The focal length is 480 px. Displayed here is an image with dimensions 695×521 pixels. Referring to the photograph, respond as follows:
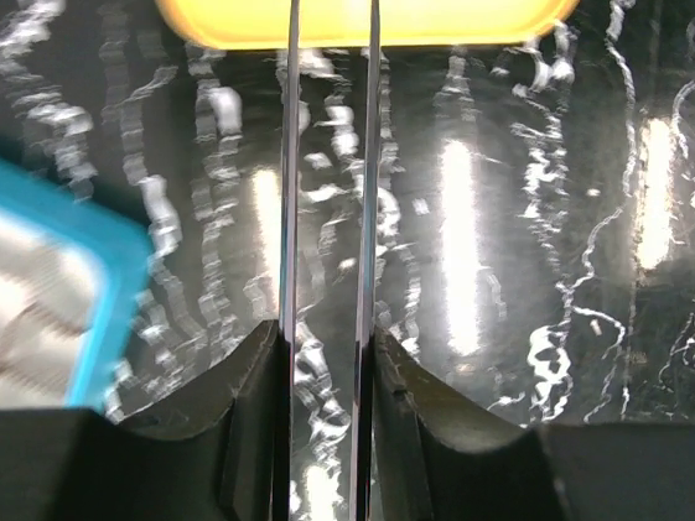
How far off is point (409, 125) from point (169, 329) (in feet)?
0.703

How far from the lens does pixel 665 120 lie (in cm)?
28.0

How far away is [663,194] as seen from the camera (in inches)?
11.46

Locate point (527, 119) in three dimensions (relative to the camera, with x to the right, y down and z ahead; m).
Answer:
(0.104, -0.082, 0.284)

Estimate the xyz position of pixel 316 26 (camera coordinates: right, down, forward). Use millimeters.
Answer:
(-17, -131, 272)

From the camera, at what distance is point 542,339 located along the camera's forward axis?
0.323 metres

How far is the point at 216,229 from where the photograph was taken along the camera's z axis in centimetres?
31.5

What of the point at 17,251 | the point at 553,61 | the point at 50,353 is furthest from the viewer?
the point at 50,353

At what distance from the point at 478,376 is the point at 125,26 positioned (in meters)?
0.316

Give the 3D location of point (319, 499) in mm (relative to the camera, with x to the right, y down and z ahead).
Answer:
(-22, 189, 374)

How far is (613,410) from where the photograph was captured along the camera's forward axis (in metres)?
0.334

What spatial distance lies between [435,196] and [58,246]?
0.237 meters

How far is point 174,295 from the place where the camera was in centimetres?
33.1

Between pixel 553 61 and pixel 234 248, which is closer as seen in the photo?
pixel 553 61

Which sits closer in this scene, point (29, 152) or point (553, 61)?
point (553, 61)

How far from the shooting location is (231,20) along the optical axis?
274 mm

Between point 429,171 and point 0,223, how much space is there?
0.871 feet

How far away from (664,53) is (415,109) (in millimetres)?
137

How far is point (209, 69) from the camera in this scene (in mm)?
287

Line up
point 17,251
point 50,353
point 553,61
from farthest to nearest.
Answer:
point 50,353
point 17,251
point 553,61

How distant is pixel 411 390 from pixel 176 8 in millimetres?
264

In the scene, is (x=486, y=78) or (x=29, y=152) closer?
(x=486, y=78)

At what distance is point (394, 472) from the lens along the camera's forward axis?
0.273 feet
